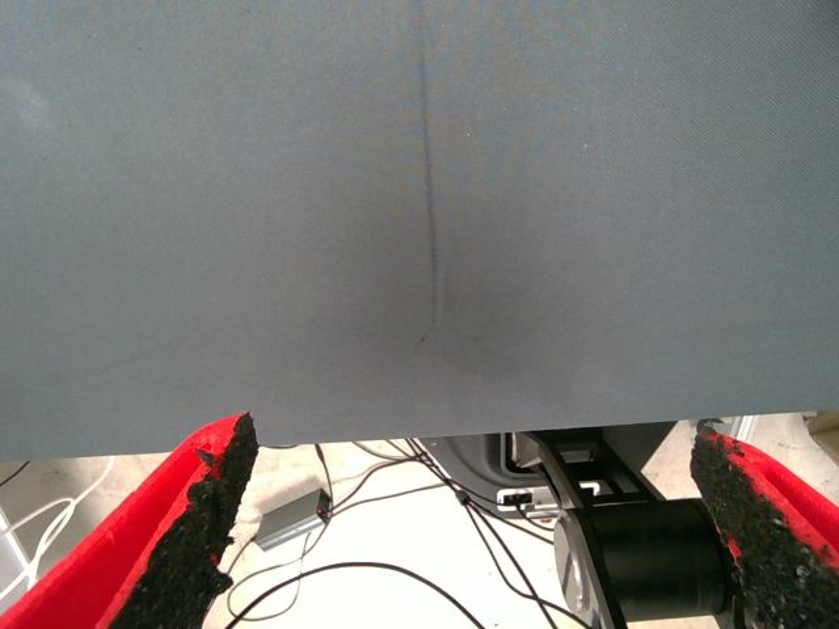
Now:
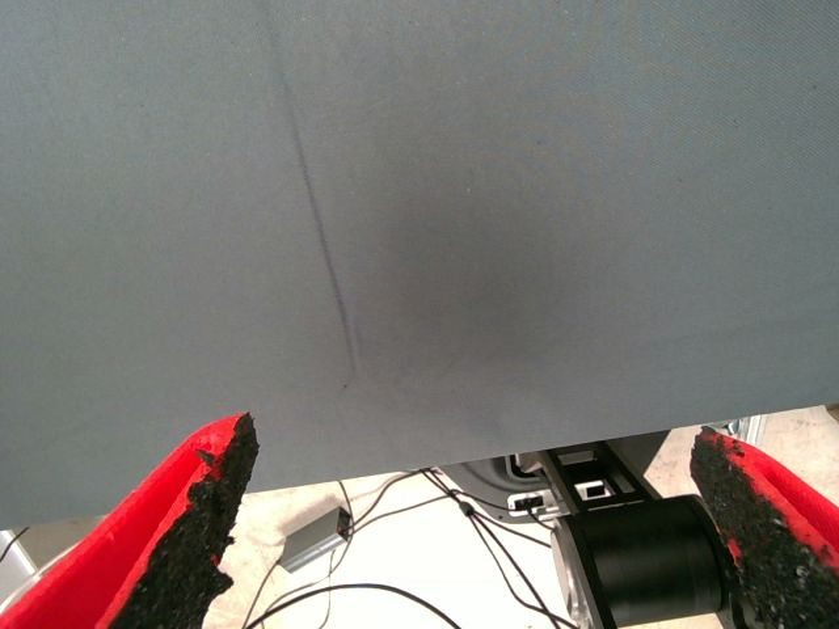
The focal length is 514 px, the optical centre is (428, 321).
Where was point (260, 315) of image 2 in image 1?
[346, 258]
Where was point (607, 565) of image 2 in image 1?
[615, 559]
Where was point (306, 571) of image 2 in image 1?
[280, 551]
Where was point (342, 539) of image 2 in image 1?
[321, 521]
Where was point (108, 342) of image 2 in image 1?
[181, 271]
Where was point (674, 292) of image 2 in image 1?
[760, 278]
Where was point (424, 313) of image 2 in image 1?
[512, 274]
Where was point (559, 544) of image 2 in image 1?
[566, 535]
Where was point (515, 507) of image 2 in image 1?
[504, 502]
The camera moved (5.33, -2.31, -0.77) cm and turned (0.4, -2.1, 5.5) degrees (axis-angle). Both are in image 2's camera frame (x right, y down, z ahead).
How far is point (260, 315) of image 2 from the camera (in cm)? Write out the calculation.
In image 1: (346, 258)
Lens distortion: small
With the camera's turn undone = (346, 258) rotated by (-0.4, 2.1, -5.5) degrees = (360, 269)
Parallax in x = 360 - 260 = 100 px
Pixels from centre = 360 - 428 = -68 px
Depth = (focal length * move right - pixels from centre * move ahead) / parallax = (514 * 5.33 - (-68) * (-0.77)) / 100 = (2739.62 - 52.36) / 100 = 2687.26 / 100 = 26.9 cm
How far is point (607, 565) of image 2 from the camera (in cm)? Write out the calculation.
In image 1: (615, 559)
Lens distortion: small
With the camera's turn undone = (615, 559) rotated by (-0.4, 2.1, -5.5) degrees = (660, 547)
Parallax in x = 660 - 607 = 53 px
Pixels from centre = 660 - 428 = 232 px
Depth = (focal length * move right - pixels from centre * move ahead) / parallax = (514 * 5.33 - 232 * (-0.77)) / 53 = (2739.62 - (-178.64)) / 53 = 2918.26 / 53 = 55.1 cm
